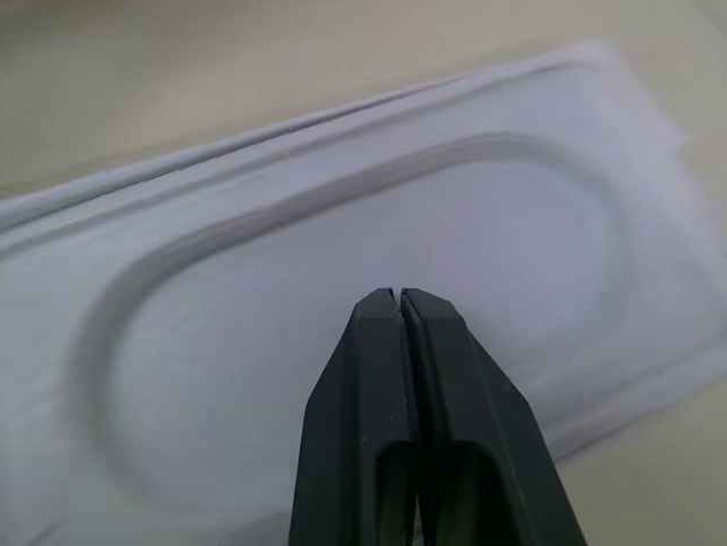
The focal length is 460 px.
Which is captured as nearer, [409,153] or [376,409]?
[376,409]

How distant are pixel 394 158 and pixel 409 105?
0.067 ft

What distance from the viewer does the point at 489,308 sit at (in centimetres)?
10.4

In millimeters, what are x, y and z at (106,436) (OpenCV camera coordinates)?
(-49, 31, 85)

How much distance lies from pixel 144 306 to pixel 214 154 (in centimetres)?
4.2

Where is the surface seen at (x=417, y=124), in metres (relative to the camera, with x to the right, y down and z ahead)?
(0.015, -0.041, 0.126)

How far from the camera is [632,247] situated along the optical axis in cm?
11.6

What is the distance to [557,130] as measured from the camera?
12.8cm

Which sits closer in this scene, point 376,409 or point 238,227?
point 376,409

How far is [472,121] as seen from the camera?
0.415ft

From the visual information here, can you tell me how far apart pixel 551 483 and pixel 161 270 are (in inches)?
3.31

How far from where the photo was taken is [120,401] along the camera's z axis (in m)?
0.09

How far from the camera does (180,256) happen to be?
0.328 feet

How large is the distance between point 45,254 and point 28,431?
0.04 m

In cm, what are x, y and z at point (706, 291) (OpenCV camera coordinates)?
(8.6, 0.5, 11.3)

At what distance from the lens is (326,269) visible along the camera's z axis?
0.10 m

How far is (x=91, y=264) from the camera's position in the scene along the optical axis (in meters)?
0.10

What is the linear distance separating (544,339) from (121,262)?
95 millimetres

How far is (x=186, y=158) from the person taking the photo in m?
0.11

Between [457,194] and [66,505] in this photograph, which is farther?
[457,194]
